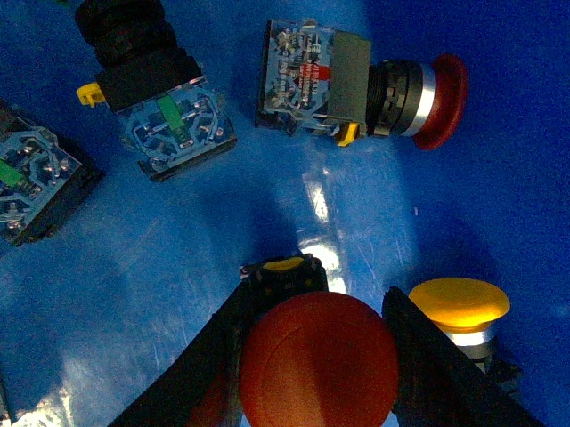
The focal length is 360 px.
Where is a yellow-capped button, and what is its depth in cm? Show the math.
Position in the image: (464, 306)
Edges: (460, 277), (460, 332)
Size in the image = 332 - 277 = 55 px
True size ≈ 2.3 cm
Distance = focal length × true size / size in the image = 360 × 2.3 / 55 = 15.1 cm
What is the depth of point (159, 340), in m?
0.143
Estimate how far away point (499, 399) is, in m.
0.062
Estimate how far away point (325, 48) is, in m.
0.134
